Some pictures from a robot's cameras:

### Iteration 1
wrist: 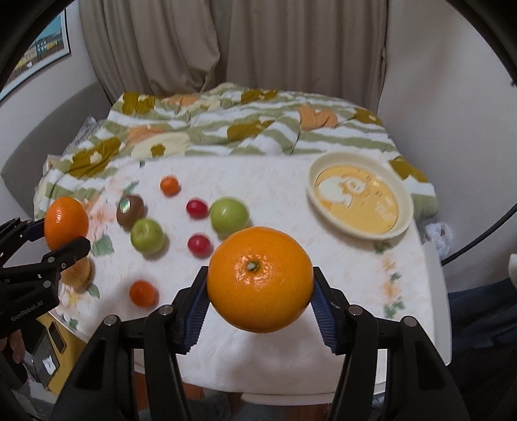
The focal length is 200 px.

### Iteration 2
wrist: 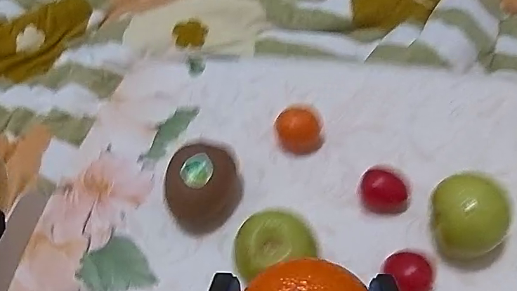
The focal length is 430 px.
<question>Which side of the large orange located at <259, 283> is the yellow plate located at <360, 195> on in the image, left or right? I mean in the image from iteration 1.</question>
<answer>right</answer>
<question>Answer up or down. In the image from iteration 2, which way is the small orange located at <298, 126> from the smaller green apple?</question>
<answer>up</answer>
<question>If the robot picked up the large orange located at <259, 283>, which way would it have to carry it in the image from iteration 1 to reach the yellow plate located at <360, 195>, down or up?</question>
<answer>up</answer>
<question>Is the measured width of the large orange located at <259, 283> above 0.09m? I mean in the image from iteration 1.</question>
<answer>no</answer>
